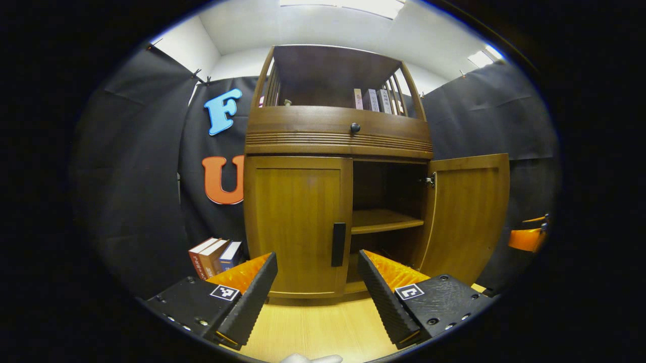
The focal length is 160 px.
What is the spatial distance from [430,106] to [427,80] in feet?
1.976

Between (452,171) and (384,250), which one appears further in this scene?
(384,250)

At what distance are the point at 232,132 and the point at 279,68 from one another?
48.0 cm

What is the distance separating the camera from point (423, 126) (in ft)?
1.407

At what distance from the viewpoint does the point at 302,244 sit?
1.301 feet

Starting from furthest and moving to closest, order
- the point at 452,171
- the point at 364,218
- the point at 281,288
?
1. the point at 364,218
2. the point at 281,288
3. the point at 452,171

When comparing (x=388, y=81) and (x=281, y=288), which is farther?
(x=388, y=81)

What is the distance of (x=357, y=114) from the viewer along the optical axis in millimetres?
408

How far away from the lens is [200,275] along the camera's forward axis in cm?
34.4

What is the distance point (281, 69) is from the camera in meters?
0.575

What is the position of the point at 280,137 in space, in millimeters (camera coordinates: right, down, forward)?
(-100, -130, 383)

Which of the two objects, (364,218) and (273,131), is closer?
(273,131)

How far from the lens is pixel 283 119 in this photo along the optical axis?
0.387 m

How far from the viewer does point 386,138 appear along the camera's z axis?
41.4 centimetres

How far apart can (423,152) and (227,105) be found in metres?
1.053

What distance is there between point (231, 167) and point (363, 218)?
0.734m

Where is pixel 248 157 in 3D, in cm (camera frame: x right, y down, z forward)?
(-17.9, -7.4, 36.8)

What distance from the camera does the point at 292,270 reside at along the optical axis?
0.399m

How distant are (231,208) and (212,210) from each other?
0.130m

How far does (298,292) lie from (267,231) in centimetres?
26.9

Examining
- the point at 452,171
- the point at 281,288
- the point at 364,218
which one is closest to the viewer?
the point at 452,171

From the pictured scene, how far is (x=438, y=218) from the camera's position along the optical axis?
38.8 cm

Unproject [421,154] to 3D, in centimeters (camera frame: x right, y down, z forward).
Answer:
(31.0, -10.1, 42.0)
